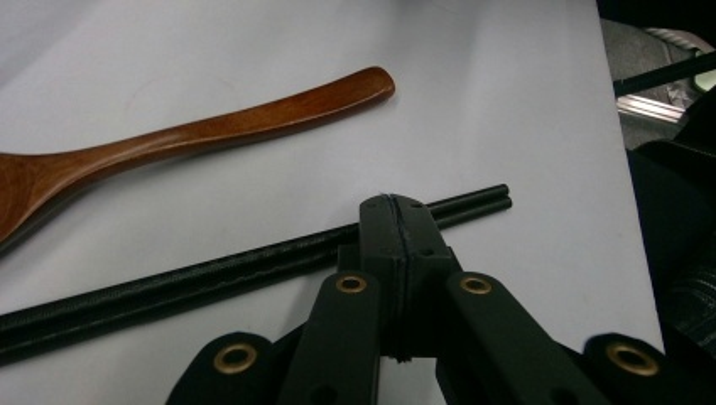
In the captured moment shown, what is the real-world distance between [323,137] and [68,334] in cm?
9.2

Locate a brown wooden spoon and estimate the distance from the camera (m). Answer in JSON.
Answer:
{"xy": [184, 134], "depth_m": 0.114}

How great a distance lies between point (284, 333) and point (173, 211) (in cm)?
5.1

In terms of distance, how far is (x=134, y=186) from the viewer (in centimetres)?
11.5

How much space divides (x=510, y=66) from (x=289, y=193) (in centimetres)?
11.7

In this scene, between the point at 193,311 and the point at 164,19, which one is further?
the point at 164,19

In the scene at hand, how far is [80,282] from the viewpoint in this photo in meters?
0.10

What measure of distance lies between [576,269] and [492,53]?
0.10m

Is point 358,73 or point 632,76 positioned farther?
point 632,76

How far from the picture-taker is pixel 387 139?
136 millimetres

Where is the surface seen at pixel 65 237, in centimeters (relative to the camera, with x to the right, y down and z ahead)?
(-8.4, 1.0, 10.5)

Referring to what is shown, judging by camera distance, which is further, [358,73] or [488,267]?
[358,73]

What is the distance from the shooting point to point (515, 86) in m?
0.16

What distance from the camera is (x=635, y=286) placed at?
11.6cm

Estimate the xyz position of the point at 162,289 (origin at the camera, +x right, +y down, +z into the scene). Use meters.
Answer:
(-0.053, 0.023, 0.099)

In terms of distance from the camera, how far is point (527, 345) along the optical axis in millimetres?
54

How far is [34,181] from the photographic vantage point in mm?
99

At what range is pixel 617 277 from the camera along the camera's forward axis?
11.7 centimetres
